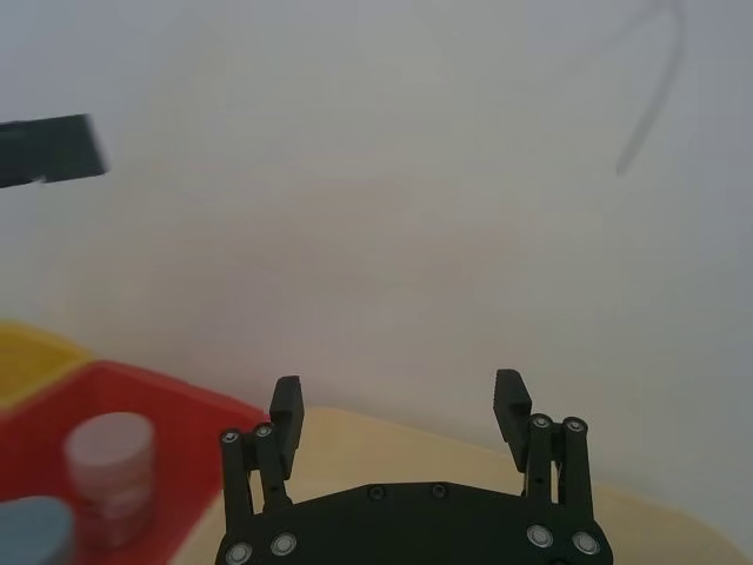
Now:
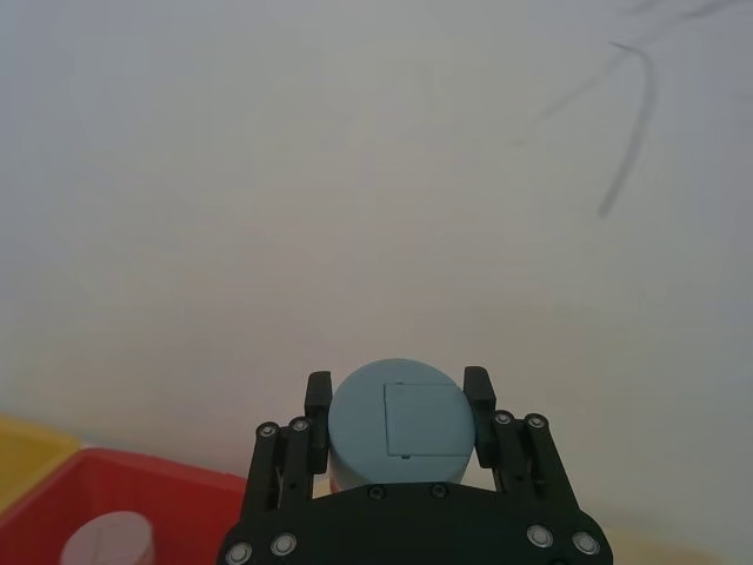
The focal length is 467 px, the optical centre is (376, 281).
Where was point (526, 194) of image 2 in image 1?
[541, 148]
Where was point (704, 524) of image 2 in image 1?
[686, 494]
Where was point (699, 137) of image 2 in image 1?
[722, 100]
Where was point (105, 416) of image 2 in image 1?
[119, 339]
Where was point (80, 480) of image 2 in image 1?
[92, 387]
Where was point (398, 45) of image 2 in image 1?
out of view
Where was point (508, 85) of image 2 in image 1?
[534, 35]
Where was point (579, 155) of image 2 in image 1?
[598, 112]
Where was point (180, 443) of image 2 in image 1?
[187, 371]
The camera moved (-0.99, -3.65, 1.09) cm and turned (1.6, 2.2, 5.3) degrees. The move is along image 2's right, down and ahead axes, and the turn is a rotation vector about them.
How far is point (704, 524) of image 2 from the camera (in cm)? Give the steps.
Match in image 1: (686, 494)
Lens distortion: small
Without the rotation = (686, 494) rotated by (-1.6, -2.2, -5.3) degrees = (683, 476)
Shift in y = 476 - 524 = -48 px
Pixels from centre = 476 - 281 = 195 px
Depth = (focal length * move down - pixels from centre * move ahead) / shift = (467 * (-3.65) - 195 * 1.09) / (-48) = (-1704.55 - 212.55) / (-48) = -1917.1 / (-48) = 39.9 cm
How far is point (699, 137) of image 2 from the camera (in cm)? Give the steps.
Match in image 1: (722, 100)
Lens distortion: small
Without the rotation = (722, 100) rotated by (-1.6, -2.2, -5.3) degrees = (675, 90)
Shift in y = 90 - 137 = -47 px
Pixels from centre = 90 - 281 = -191 px
Depth = (focal length * move down - pixels from centre * move ahead) / shift = (467 * (-3.65) - (-191) * 1.09) / (-47) = (-1704.55 - (-208.19)) / (-47) = -1496.36 / (-47) = 31.8 cm
